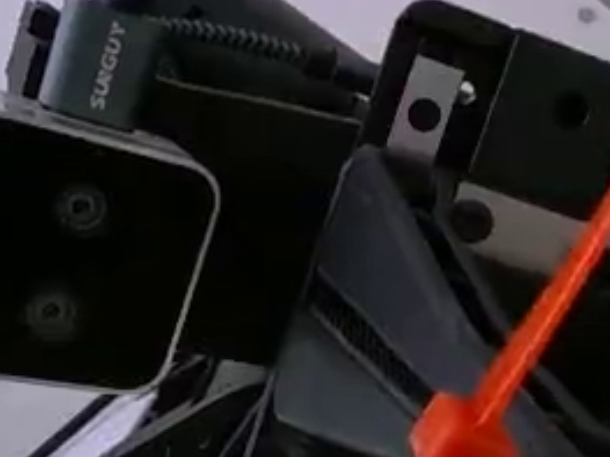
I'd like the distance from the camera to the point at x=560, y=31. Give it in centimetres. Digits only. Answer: 83.3
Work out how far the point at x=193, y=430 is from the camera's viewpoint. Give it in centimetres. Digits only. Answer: 24.2
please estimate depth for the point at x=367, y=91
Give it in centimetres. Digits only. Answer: 22.0
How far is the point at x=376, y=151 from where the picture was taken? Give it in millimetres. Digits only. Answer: 142
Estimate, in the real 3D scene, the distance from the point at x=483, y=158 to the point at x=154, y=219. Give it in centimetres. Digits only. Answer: 5.6
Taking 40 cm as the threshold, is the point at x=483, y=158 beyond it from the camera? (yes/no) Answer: No
